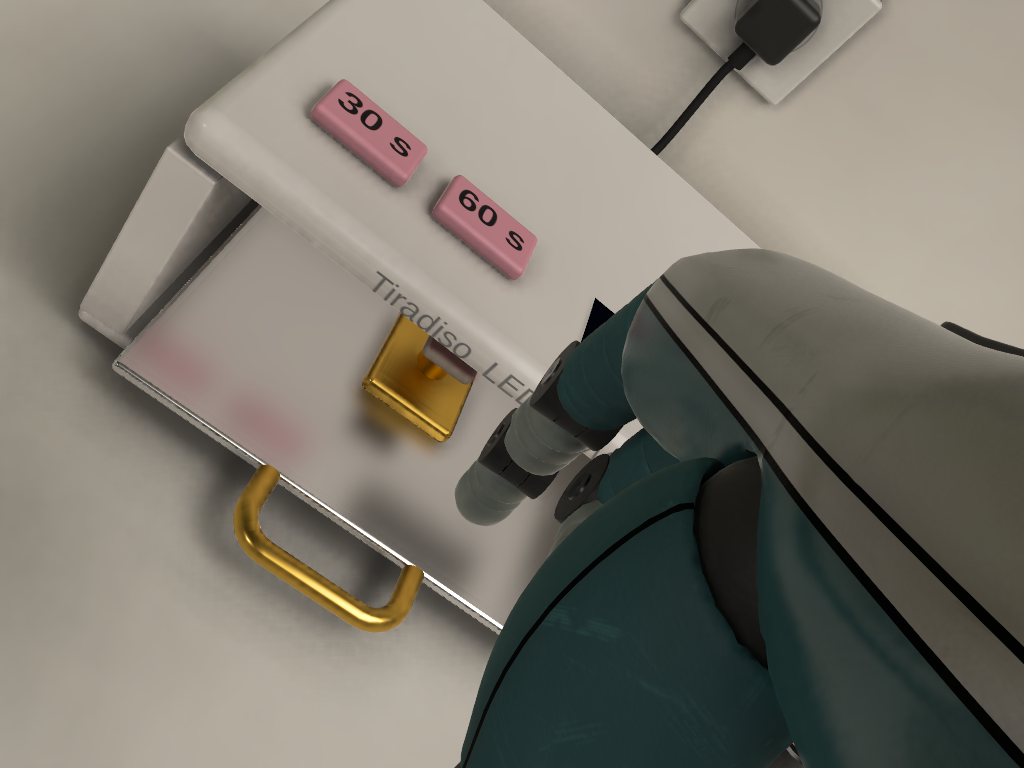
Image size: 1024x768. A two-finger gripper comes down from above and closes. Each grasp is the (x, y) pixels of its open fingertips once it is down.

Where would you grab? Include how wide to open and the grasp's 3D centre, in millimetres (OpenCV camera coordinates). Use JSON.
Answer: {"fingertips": [[325, 186], [416, 107]], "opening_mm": 64, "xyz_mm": [-42, -73, 288]}

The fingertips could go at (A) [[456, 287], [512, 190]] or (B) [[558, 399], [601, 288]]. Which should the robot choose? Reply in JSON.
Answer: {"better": "A", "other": "misses"}

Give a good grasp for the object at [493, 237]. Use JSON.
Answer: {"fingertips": [[450, 272], [499, 187]]}

